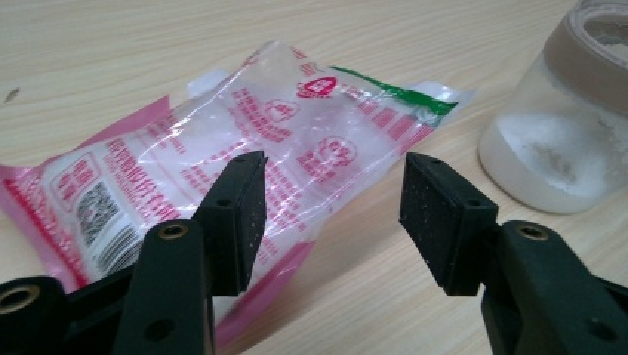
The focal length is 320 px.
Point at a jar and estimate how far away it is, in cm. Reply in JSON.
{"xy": [553, 150], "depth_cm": 18.5}
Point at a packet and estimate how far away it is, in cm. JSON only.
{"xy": [332, 122], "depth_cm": 18.0}
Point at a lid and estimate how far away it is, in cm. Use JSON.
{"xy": [585, 51], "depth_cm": 15.7}
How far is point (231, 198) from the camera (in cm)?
7.8
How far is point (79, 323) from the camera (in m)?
0.061
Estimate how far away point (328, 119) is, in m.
0.180
